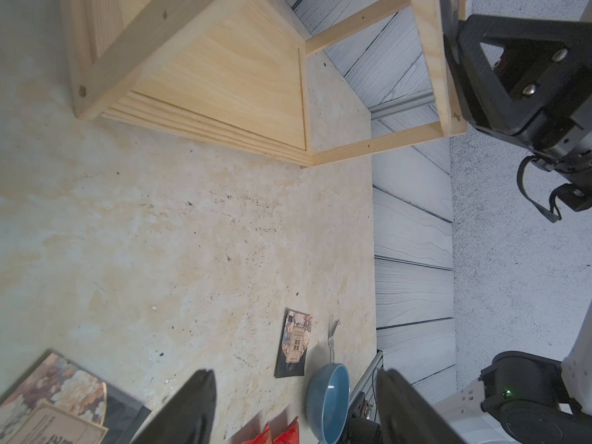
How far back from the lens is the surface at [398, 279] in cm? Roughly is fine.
76
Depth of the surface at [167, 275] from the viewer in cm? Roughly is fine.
22
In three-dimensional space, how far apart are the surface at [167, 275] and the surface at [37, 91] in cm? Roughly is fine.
14
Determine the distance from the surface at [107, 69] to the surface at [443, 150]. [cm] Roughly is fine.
78
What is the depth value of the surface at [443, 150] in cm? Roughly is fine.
72
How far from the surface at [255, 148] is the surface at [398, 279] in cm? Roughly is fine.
64
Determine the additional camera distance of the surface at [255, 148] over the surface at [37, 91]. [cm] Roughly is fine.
14
